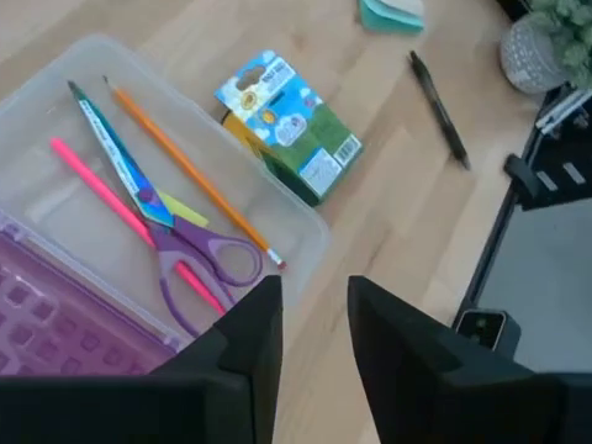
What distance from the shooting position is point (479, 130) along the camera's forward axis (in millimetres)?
468

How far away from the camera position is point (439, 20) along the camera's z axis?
0.474 m

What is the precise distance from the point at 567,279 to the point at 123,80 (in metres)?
2.073

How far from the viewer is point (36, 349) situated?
0.229 m

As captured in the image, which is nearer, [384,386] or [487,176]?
[384,386]

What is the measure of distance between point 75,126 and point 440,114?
0.352m

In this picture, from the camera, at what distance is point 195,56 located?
1.048ft

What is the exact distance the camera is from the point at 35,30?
26.7 centimetres

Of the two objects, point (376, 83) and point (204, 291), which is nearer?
point (204, 291)

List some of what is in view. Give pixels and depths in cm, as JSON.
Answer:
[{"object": "pink pencil", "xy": [105, 191], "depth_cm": 25.9}, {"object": "orange pencil", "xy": [191, 173], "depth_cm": 29.1}]

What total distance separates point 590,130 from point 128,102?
64.1 centimetres

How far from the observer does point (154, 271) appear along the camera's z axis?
10.61 inches

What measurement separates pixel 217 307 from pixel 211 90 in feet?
0.563

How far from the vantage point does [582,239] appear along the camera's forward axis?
6.326 ft

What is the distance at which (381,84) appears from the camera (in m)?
0.409

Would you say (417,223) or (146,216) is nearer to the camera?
(146,216)

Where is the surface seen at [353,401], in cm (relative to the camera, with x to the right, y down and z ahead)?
(4.6, 14.6, 32.4)

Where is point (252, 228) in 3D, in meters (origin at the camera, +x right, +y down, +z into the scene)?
(-0.033, 0.005, 0.302)
